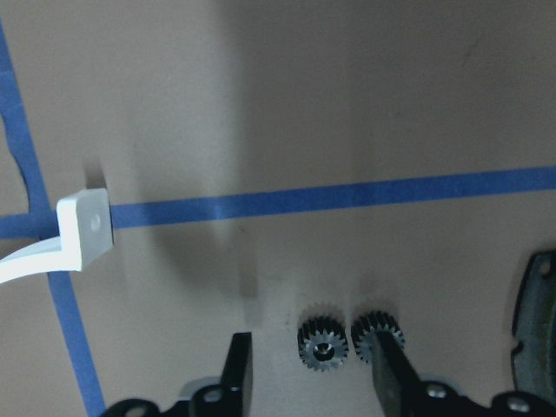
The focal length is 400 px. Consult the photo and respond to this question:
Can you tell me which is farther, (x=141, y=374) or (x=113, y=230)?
(x=141, y=374)

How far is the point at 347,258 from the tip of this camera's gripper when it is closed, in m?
0.04

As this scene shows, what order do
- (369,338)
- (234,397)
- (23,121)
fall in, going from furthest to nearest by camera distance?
(369,338) → (23,121) → (234,397)

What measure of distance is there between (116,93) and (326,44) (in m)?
0.08

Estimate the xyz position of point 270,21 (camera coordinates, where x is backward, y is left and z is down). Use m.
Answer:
(-0.143, 0.003, -0.067)

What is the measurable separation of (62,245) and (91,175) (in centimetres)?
3.2

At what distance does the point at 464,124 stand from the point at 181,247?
0.403 feet

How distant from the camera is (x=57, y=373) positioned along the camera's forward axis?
18.5 cm

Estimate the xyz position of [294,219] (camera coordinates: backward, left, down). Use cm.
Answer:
(-16.5, -0.6, 0.4)

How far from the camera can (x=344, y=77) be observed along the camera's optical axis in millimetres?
149

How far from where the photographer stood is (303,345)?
6.96 inches

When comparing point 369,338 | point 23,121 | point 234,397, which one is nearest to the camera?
point 234,397

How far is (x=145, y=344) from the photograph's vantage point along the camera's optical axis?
181 mm

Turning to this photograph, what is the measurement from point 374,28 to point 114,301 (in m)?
0.15

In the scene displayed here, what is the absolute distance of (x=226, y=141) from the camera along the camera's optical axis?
15.5 centimetres

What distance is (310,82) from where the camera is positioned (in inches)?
5.89

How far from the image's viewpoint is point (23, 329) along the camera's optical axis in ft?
0.58

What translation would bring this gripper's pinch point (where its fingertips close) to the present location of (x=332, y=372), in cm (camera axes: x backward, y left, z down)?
(-2.8, -1.2, 1.8)

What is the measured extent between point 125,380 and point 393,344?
0.407 feet

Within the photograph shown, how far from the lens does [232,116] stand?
0.15 metres

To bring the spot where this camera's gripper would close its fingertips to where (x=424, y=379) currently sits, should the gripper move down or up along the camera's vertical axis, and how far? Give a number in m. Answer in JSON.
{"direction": "down", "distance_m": 0.023}

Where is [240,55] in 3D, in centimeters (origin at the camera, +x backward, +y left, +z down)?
(-14.6, 1.5, -5.6)

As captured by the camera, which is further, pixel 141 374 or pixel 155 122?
pixel 141 374

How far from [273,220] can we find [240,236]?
1.5 centimetres

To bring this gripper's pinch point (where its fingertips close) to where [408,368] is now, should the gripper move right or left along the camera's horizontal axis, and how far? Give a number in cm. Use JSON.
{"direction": "right", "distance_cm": 2.7}

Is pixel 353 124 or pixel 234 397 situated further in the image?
pixel 353 124

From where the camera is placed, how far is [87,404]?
7.49 inches
